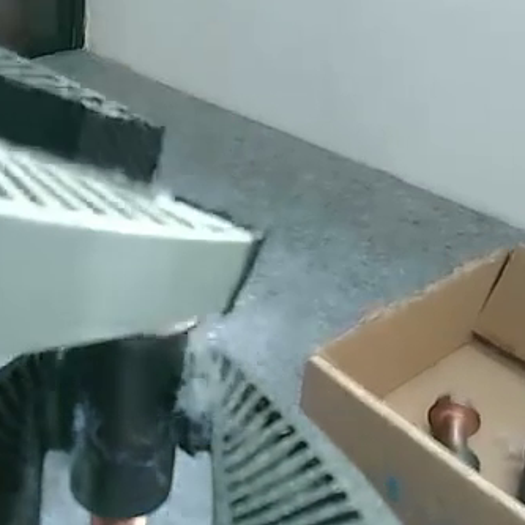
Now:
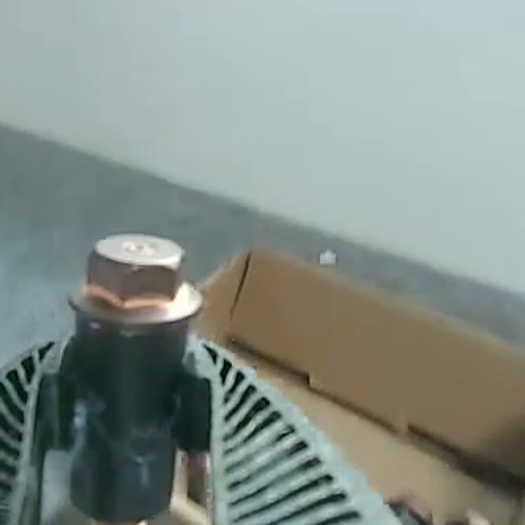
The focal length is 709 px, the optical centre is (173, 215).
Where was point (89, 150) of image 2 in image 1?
[325, 146]
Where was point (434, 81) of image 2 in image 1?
out of view
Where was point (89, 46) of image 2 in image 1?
[343, 43]
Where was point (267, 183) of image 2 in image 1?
[518, 194]
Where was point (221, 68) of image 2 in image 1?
[484, 71]
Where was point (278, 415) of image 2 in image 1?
on the gripper
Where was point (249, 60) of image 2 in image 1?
[518, 64]
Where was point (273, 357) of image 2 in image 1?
[523, 360]
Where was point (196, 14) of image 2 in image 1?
[464, 15]
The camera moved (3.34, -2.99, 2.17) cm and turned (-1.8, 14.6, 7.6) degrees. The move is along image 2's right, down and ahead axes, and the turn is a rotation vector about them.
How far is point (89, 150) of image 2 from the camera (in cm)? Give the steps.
Same point in image 1: (325, 146)
Lens distortion: small
Without the rotation = (325, 146) rotated by (1.8, -14.6, -7.6) degrees = (131, 118)
Disparity in x = 131 - 89 = 42 px
Pixels from centre = 131 - 173 = -42 px
Depth = (focal length · move right - pixels from centre · move ahead) / disparity = (709 · 3.34 - (-42) · 2.17) / 42 = (2368.06 - (-91.14)) / 42 = 2459.2 / 42 = 58.6 cm
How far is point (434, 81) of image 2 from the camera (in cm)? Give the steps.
Same point in image 1: out of view, so can't triangulate
Estimated depth ≈ 41.8 cm
